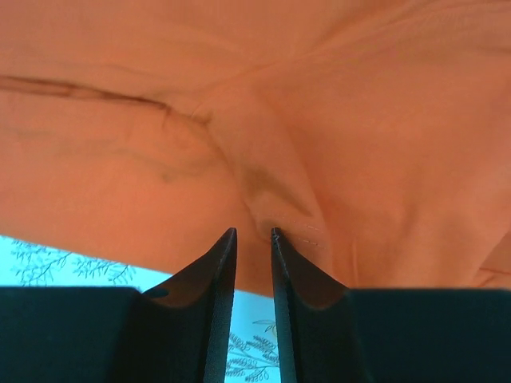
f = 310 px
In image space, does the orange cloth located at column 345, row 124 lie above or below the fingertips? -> Above
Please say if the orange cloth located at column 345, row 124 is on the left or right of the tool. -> Right
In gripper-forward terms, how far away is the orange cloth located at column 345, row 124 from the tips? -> About 4.5 cm
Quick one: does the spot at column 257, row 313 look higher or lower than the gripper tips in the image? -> Lower
